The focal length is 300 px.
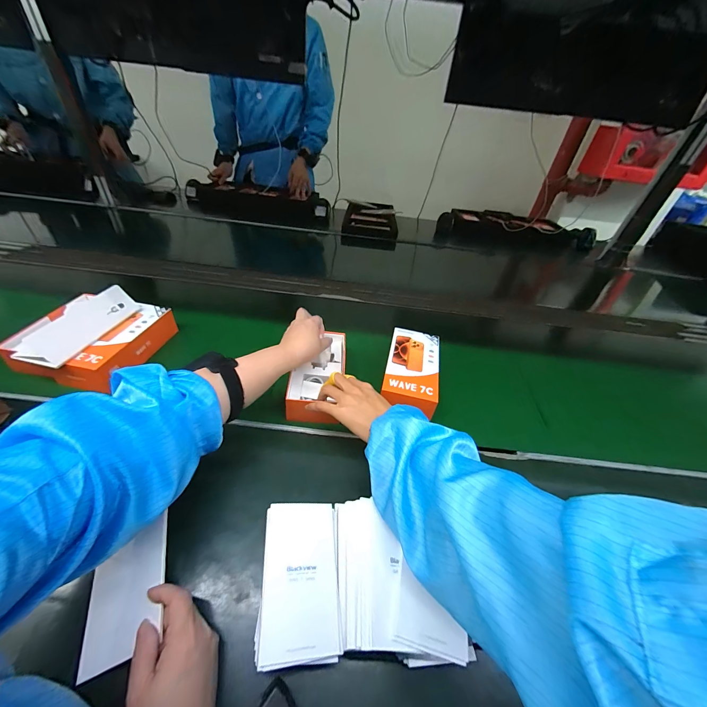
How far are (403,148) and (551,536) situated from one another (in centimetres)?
135.1

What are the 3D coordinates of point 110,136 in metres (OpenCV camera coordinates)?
(-1.115, -0.995, 1.364)

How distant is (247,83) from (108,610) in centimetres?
158.7

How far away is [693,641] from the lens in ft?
0.341

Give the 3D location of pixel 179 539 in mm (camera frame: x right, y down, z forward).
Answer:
(-194, 207, 332)

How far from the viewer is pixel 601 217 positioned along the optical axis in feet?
6.410

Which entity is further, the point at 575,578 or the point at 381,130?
the point at 381,130

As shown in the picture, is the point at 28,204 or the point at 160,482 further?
the point at 28,204

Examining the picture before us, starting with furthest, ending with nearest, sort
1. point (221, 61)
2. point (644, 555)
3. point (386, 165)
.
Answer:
1. point (386, 165)
2. point (221, 61)
3. point (644, 555)

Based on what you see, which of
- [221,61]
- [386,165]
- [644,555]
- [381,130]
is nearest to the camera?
[644,555]

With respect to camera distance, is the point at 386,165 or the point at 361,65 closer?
the point at 361,65

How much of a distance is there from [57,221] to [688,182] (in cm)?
352.4

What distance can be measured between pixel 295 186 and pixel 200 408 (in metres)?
1.295

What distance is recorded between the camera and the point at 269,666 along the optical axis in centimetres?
23.6

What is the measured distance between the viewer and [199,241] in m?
1.273

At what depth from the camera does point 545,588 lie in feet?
0.517

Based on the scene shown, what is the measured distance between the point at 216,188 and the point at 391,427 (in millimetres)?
1439

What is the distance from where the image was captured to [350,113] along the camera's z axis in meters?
1.041

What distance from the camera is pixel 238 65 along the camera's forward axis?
890mm

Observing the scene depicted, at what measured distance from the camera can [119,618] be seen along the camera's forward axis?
28.6cm

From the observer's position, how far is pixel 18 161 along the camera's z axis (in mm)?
1214

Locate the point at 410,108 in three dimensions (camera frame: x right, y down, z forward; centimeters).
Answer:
(18.8, -81.6, 98.8)

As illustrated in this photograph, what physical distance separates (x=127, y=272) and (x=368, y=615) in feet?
3.003
